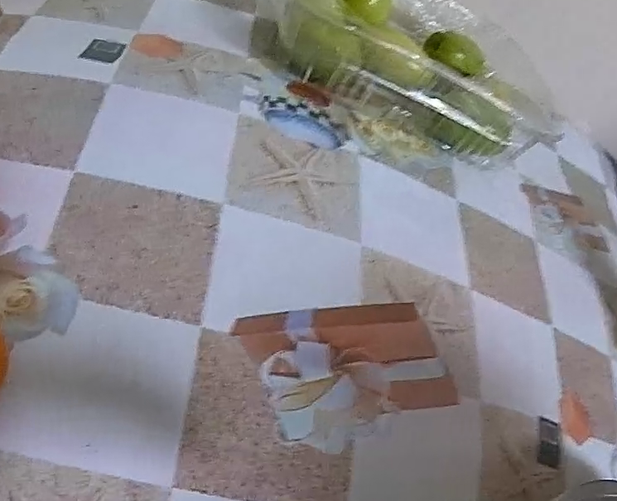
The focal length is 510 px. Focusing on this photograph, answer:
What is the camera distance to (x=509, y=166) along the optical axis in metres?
0.353

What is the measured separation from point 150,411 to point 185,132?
0.138 meters

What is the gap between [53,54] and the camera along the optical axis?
0.802 ft

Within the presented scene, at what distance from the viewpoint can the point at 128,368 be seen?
169mm

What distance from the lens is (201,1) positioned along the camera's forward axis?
32.5cm

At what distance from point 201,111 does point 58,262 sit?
0.113m

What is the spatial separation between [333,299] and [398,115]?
152 mm

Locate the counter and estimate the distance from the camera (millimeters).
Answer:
(256, 273), 211 millimeters

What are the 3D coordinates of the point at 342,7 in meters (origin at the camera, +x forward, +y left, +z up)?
(0.309, -0.030, 0.160)

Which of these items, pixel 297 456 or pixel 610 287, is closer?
pixel 297 456

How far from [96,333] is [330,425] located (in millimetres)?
96

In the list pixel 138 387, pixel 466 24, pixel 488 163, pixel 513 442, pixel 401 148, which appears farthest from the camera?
pixel 466 24

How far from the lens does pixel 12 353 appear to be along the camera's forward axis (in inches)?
6.09

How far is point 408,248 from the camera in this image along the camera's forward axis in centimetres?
25.7

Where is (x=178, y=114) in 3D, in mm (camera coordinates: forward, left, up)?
(246, 61, 71)

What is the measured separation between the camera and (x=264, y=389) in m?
0.185

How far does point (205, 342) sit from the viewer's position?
18.6 centimetres

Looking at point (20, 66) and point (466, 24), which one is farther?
point (466, 24)
